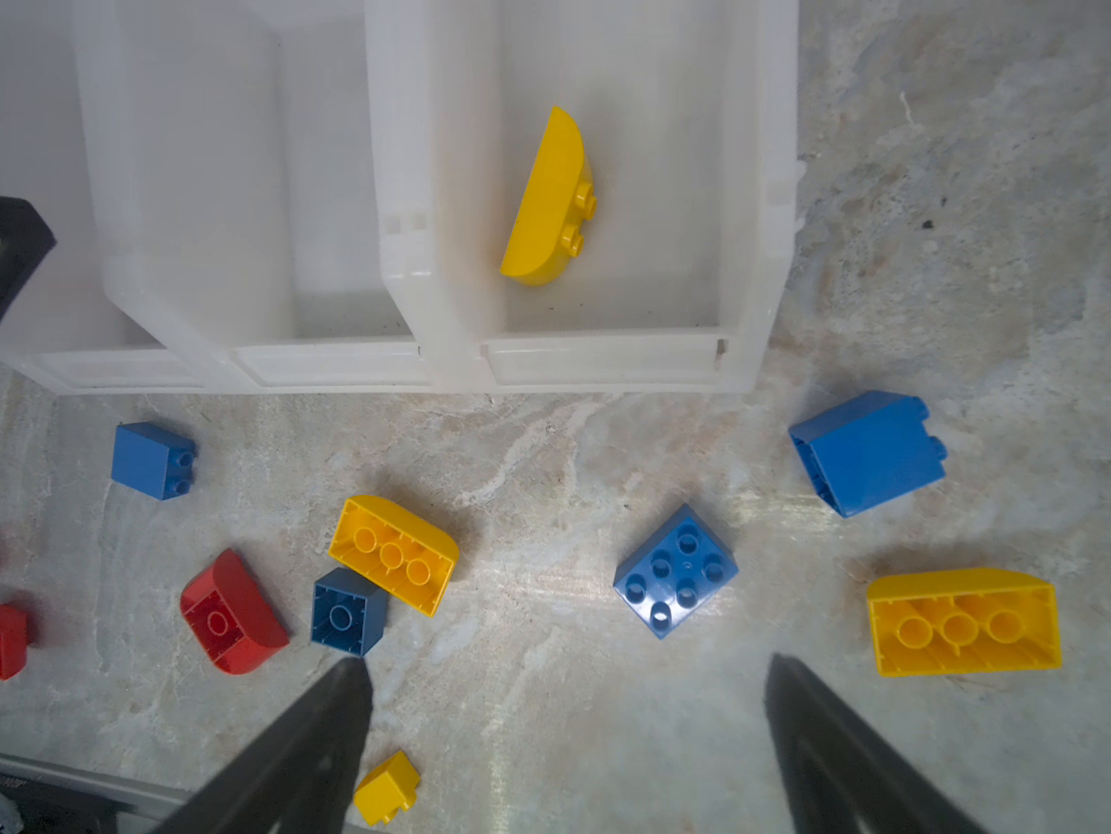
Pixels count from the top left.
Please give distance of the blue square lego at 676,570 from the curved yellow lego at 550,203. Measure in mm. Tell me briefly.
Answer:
About 157mm apart.
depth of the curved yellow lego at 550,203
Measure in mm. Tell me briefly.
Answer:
About 188mm.
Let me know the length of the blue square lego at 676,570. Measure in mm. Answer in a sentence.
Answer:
It comes to about 50mm.
